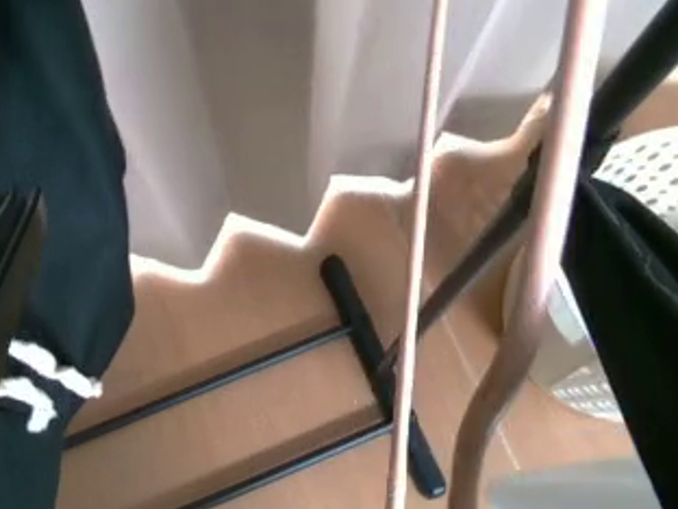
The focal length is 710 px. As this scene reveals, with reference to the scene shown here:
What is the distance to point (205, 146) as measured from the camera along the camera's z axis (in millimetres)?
987

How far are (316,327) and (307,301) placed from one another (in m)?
0.049

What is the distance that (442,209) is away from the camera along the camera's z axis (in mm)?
1314

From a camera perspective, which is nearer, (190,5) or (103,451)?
(190,5)

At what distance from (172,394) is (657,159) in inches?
33.23

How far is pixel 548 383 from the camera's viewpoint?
118.9cm

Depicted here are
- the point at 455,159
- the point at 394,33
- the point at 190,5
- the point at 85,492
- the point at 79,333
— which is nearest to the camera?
the point at 79,333

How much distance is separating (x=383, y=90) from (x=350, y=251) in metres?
0.350

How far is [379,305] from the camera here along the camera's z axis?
4.129ft

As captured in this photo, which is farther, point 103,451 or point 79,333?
point 103,451

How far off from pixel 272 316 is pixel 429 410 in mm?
303

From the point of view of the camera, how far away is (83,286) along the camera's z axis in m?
0.376

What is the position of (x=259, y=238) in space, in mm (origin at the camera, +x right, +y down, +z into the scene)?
(-147, -29, 1284)

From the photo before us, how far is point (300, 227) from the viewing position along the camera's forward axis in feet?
4.141

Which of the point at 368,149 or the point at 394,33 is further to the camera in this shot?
the point at 368,149

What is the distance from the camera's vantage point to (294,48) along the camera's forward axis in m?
0.768

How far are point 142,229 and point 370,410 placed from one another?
18.79 inches

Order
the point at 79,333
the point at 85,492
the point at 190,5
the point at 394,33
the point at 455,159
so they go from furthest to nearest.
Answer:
the point at 455,159
the point at 85,492
the point at 394,33
the point at 190,5
the point at 79,333

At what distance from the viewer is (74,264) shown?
1.187 ft

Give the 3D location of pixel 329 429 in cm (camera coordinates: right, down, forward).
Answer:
(-1.9, 28.8, 117.9)

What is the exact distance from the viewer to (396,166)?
1.252 metres

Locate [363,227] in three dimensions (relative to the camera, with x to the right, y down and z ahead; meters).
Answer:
(0.041, -0.049, 1.303)
